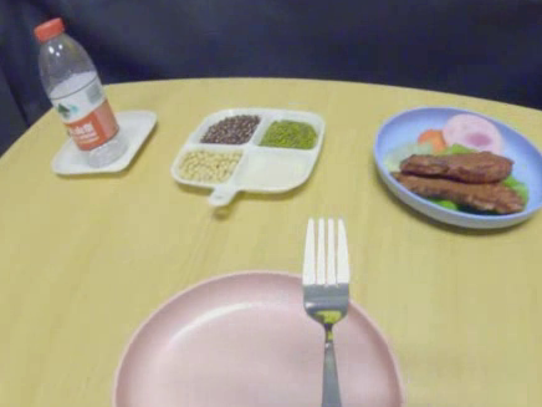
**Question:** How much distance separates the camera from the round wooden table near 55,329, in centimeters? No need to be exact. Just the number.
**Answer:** 31

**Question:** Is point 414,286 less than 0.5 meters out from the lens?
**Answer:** yes

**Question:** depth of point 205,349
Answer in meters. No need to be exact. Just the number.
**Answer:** 0.28

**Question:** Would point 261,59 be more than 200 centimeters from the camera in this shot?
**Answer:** no

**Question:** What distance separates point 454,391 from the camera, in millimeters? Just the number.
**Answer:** 239

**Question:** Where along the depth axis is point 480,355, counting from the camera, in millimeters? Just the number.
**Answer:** 258

